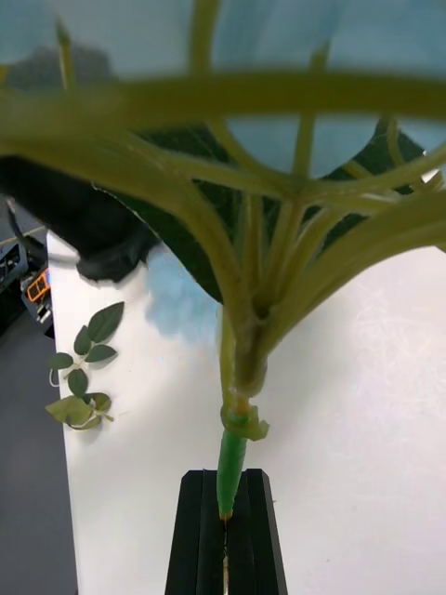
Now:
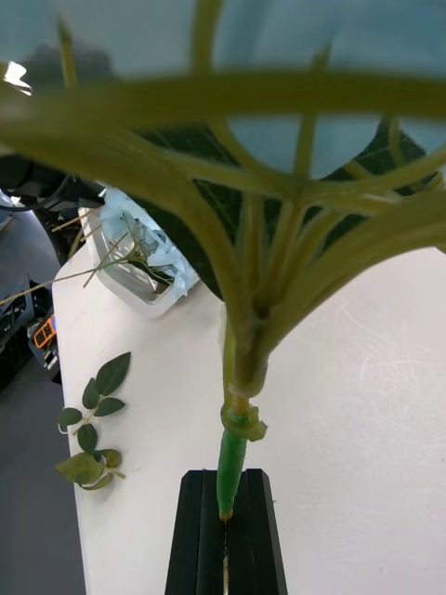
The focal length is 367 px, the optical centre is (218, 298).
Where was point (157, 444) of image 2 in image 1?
[146, 390]
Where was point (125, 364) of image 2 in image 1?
[118, 314]
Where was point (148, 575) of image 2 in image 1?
[131, 507]
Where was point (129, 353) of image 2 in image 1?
[122, 303]
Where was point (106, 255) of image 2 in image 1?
hidden
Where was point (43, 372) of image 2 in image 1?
[35, 326]
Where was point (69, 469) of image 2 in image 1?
[58, 410]
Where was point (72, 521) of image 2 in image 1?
[61, 468]
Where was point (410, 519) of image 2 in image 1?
[385, 464]
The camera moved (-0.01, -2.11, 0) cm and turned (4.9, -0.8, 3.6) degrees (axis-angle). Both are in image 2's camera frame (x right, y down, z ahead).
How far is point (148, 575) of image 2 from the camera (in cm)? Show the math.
Match in image 1: (131, 507)
Lens distortion: small
Corrected for the turn = (131, 507) rotated by (-4.9, 0.8, -3.6) degrees = (147, 555)
Shift in y = 555 - 575 = -20 px
Pixels from centre = 555 - 298 = 257 px
Depth = (focal length * move down - pixels from centre * move ahead) / shift = (367 * (-2.11) - 257 * 0) / (-20) = (-774.37 - 0) / (-20) = -774.37 / (-20) = 38.7 cm
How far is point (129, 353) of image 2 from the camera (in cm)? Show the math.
Match in image 1: (122, 303)
Lens distortion: small
Corrected for the turn = (122, 303) rotated by (-4.9, 0.8, -3.6) degrees = (128, 340)
Shift in y = 340 - 353 = -13 px
Pixels from centre = 340 - 298 = 42 px
Depth = (focal length * move down - pixels from centre * move ahead) / shift = (367 * (-2.11) - 42 * 0) / (-13) = (-774.37 - 0) / (-13) = -774.37 / (-13) = 59.6 cm
